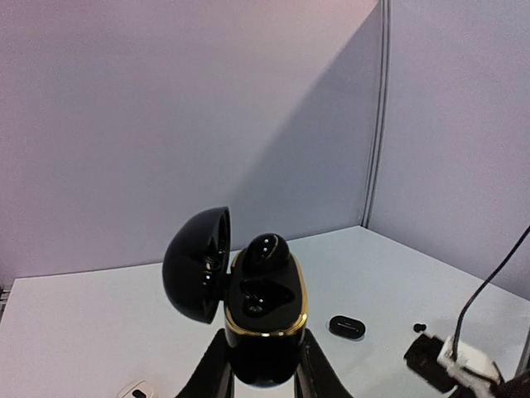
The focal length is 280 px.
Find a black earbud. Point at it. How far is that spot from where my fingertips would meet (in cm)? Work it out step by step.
Where the fingertips would meet: pixel (263, 341), depth ≈ 9.3 cm
Black earbud: pixel (267, 253), depth ≈ 8.6 cm
Forward = object depth - fingertip depth = 8.6 - 9.3 = -0.7 cm
Right of the fingertips ≈ 0.1 cm
Down from the fingertips ≈ -3.5 cm
Straight-line distance = √(forward² + right² + down²) = √((-0.7)² + 0.1² + (-3.5)²) = 3.6 cm
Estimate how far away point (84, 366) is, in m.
0.31
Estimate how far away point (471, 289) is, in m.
0.58
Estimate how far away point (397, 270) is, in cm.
69.4
